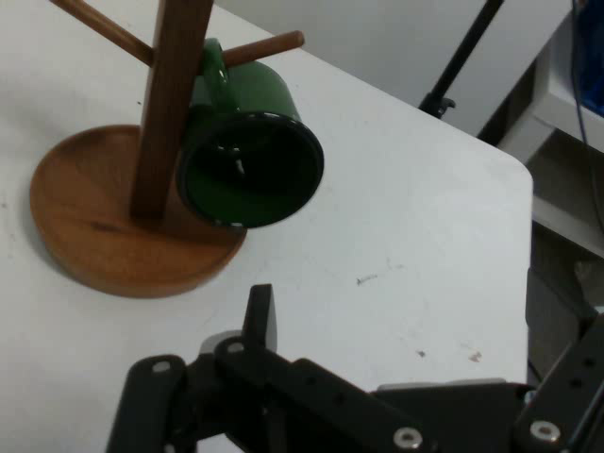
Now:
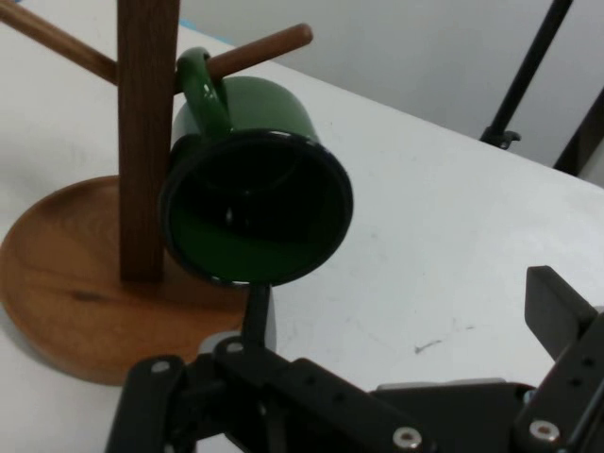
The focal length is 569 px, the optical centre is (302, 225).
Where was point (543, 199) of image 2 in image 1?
[467, 166]
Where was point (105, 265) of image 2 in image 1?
[116, 202]
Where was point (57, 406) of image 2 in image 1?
[86, 310]
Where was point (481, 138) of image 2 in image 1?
[422, 104]
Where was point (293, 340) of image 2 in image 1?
[262, 271]
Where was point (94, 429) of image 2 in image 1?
[116, 329]
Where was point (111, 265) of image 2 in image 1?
[121, 203]
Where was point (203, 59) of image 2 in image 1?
[218, 51]
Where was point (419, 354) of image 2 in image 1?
[360, 285]
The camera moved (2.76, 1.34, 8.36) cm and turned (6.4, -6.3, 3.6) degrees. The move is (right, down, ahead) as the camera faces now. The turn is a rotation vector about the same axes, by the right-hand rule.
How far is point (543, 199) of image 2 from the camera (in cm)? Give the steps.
Same point in image 1: (467, 166)
Lens distortion: small
Without the rotation = (467, 166) rotated by (-6.4, 6.3, -3.6) degrees = (534, 216)
Parallax in y = 216 - 199 = 17 px
Pixels from centre = 216 - 225 = -9 px
Depth = (focal length · move down - pixels from centre · move ahead) / parallax = (569 · 1.34 - (-9) · 8.36) / 17 = (762.46 - (-75.24)) / 17 = 837.7 / 17 = 49.3 cm
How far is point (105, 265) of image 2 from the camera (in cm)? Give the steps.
Same point in image 1: (116, 202)
Lens distortion: small
Without the rotation = (116, 202) rotated by (-6.4, 6.3, -3.6) degrees = (184, 275)
Parallax in x = 184 - 105 = 79 px
Pixels from centre = 184 - 302 = -118 px
Depth = (focal length · move right - pixels from centre · move ahead) / parallax = (569 · 2.76 - (-118) · 8.36) / 79 = (1570.44 - (-986.48)) / 79 = 2556.92 / 79 = 32.4 cm
